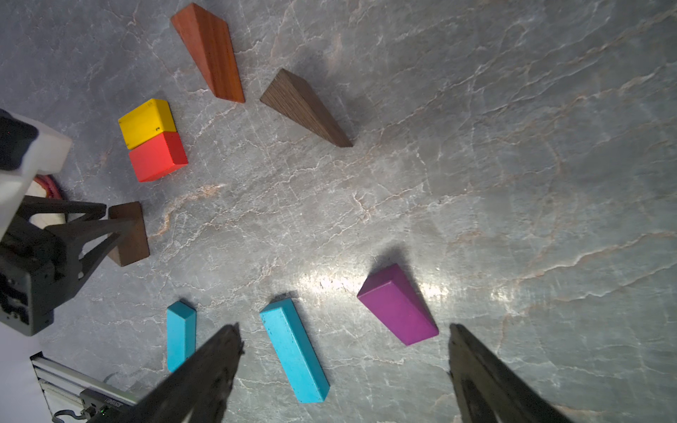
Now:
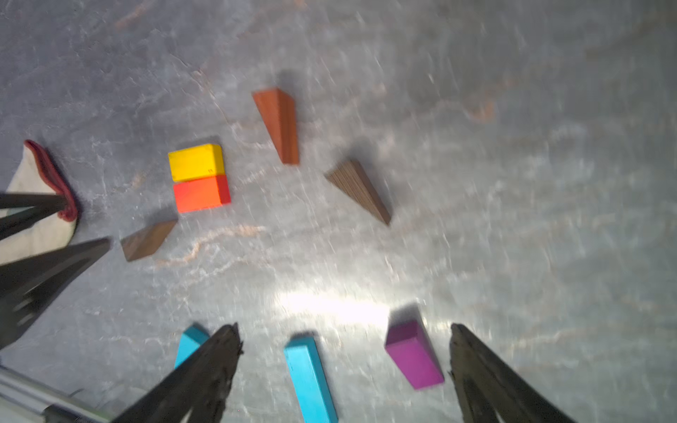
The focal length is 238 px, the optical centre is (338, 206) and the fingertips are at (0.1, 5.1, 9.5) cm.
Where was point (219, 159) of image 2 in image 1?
[165, 116]
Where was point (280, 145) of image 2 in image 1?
[209, 74]
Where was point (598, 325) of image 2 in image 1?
[636, 236]
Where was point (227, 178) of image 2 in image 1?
[180, 136]
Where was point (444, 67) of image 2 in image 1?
out of view
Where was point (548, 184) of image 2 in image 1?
[548, 52]
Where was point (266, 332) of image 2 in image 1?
[245, 299]
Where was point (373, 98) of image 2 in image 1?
out of view
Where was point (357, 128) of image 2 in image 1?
[299, 40]
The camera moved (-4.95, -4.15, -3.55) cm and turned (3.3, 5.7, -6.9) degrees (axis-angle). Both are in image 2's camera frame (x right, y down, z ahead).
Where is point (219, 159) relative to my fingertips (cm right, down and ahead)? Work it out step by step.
Match in image 1: (165, 116)
Lens distortion: small
Corrected for the turn = (165, 116) rotated by (-3.3, -5.7, 6.9) degrees = (143, 102)
Shift in x = 143 − 219 = -76 px
Pixels from centre = 143 − 338 = -195 px
Depth = (focal length × move right − pixels from centre × move ahead) ÷ shift = (238 × (-4.95) − (-195) × (-3.55)) ÷ (-76) = (-1178.1 − 692.25) ÷ (-76) = -1870.35 ÷ (-76) = 24.6 cm
Right of the camera ≈ -12.4 cm
Down from the camera ≈ -4.5 cm
From the fingertips = (right, down, depth) − fingertips = (-12.4, -4.5, 24.6) − (0.1, 5.1, 9.5) = (-12.5, -9.6, 15.1) cm
Would closing now pinch that exact spot? no
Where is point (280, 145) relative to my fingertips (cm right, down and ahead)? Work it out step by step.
Match in image 1: (209, 74)
Lens distortion: small
Corrected for the turn = (209, 74) rotated by (-3.3, -5.7, 6.9) degrees = (198, 68)
Shift in x = 198 − 280 = -82 px
Pixels from centre = 198 − 338 = -140 px
Depth = (focal length × move right − pixels from centre × move ahead) ÷ shift = (238 × (-4.95) − (-140) × (-3.55)) ÷ (-82) = (-1178.1 − 497) ÷ (-82) = -1675.1 ÷ (-82) = 20.4 cm
Right of the camera ≈ -5.0 cm
Down from the camera ≈ -5.0 cm
From the fingertips = (right, down, depth) − fingertips = (-5.0, -5.0, 20.4) − (0.1, 5.1, 9.5) = (-5.1, -10.1, 10.9) cm
Would closing now pinch that exact spot? no
